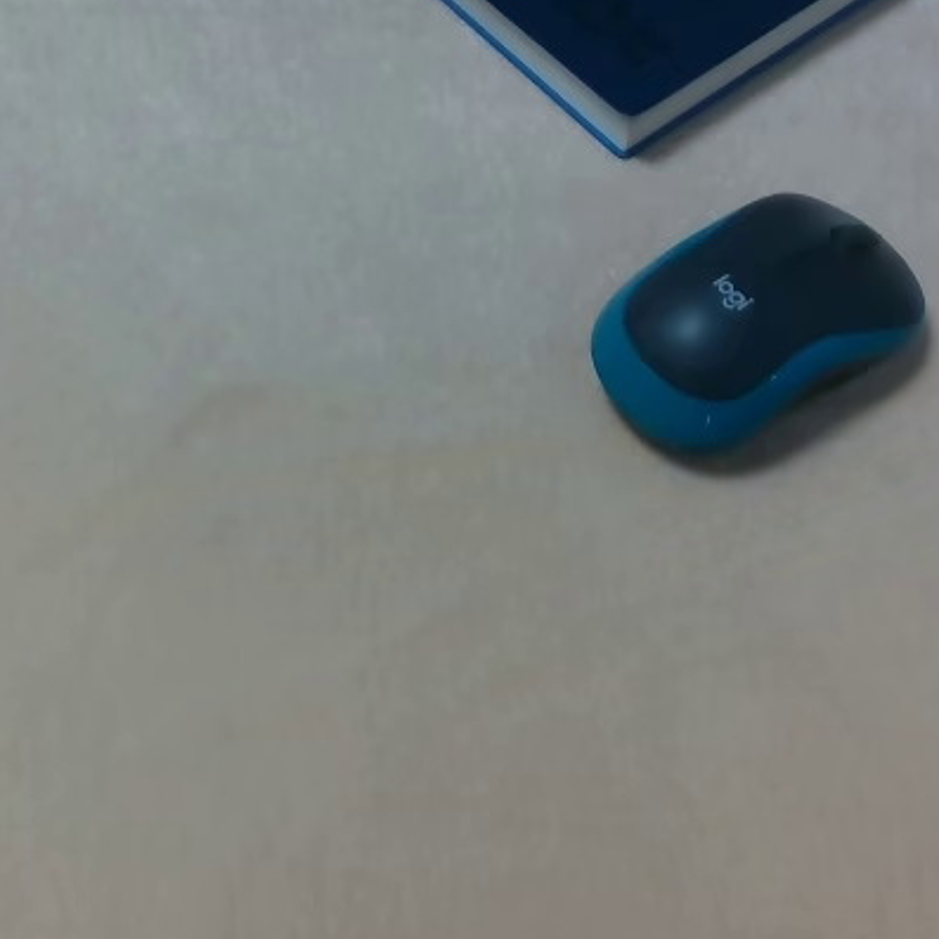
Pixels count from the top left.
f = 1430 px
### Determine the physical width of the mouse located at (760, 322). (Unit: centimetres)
Approximately 5.4 centimetres

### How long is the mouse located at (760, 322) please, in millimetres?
Approximately 88 millimetres

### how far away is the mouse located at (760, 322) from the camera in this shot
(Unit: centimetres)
Approximately 37.9 centimetres

